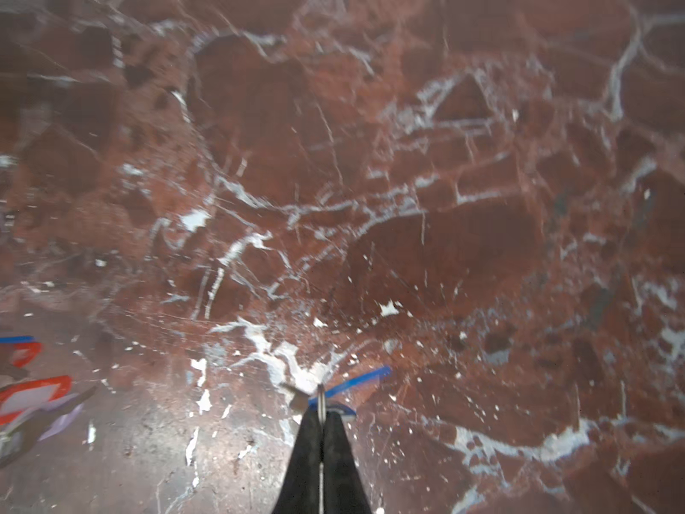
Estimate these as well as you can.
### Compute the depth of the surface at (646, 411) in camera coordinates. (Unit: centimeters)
20.2 centimeters

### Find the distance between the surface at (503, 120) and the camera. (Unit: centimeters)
22.9 centimeters

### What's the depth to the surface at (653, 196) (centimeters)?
22.3 centimeters

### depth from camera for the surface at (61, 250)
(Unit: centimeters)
20.7 centimeters

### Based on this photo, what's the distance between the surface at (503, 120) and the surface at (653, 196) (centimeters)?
11.2 centimeters

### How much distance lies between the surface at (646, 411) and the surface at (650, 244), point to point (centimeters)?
10.3 centimeters

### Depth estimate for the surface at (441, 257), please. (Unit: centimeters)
21.3 centimeters

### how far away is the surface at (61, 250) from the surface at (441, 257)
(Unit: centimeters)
28.8 centimeters

